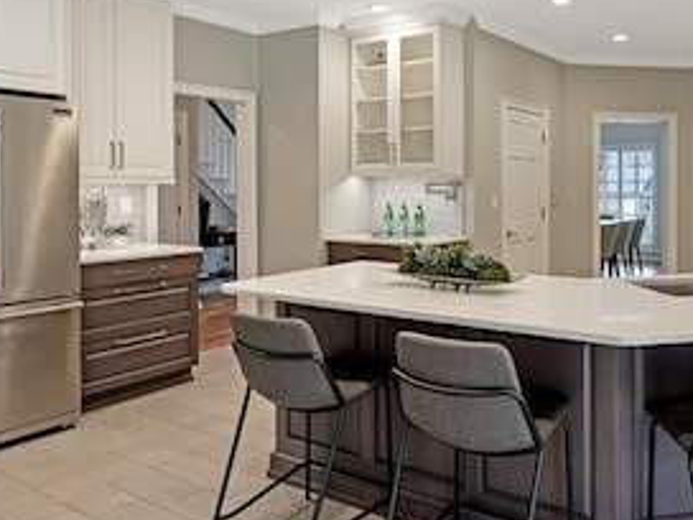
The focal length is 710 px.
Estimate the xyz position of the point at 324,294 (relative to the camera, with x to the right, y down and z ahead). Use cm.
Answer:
(-6, 12, 270)

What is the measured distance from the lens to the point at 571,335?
6.41ft

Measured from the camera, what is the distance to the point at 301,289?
2834 mm

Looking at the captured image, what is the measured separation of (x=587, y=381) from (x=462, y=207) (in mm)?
3562

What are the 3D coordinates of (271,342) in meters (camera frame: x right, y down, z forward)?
(-0.22, 0.26, 2.43)

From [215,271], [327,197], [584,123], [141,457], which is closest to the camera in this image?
[141,457]

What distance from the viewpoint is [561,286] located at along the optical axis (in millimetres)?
2761

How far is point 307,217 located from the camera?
5.77 meters

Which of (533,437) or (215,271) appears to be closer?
(533,437)

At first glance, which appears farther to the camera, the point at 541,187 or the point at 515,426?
the point at 541,187

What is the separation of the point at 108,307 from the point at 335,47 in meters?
2.71

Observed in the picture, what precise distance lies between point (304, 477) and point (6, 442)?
1653 millimetres

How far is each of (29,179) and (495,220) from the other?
3.59 metres

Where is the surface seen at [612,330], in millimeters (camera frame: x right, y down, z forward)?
(757, 196, 1932)

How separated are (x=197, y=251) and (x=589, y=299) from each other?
3076 millimetres

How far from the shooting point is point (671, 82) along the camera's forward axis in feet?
22.8

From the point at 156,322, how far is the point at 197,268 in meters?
0.44

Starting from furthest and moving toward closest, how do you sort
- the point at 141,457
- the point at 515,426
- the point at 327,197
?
the point at 327,197
the point at 141,457
the point at 515,426

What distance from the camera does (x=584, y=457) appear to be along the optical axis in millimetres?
2277

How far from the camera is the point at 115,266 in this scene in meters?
4.47

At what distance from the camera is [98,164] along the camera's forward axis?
15.4 ft

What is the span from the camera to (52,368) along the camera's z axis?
4.01 metres

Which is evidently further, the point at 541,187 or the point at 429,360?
the point at 541,187
